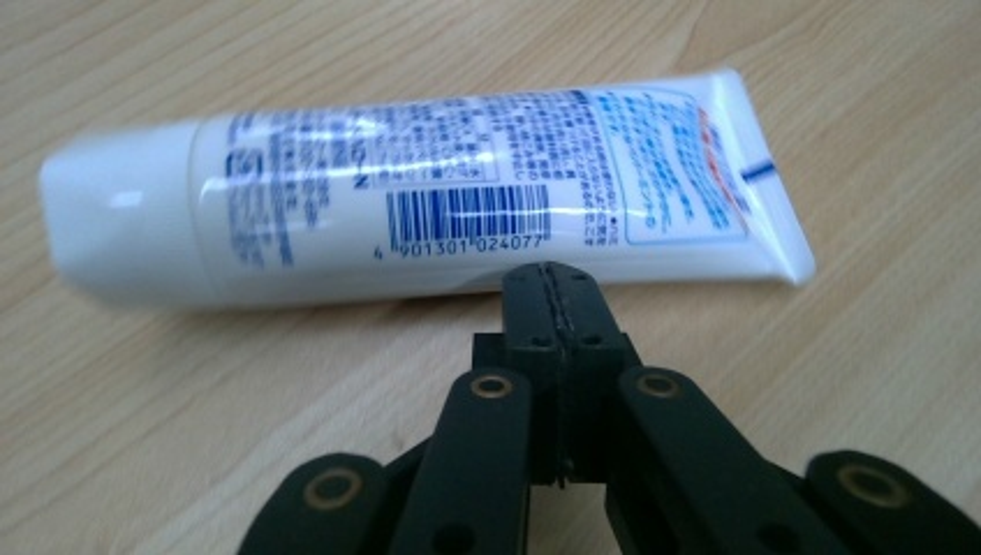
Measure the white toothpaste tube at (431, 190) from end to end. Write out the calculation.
Actual size ≈ 15.9 cm
Edges: (44, 207), (779, 176)
Size in pixels = sqrt((779 - 44)^2 + (207 - 176)^2) = 736 px
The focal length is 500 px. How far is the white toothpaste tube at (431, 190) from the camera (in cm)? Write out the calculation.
Depth = focal length * actual size / size in pixels = 500 * 15.9 / 736 = 10.8 cm
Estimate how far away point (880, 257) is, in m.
0.129
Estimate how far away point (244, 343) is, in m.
0.119
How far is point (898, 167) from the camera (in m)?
0.138
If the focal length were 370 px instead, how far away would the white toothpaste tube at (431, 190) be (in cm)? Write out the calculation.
Depth = focal length * actual size / size in pixels = 370 * 15.9 / 736 = 8.0 cm
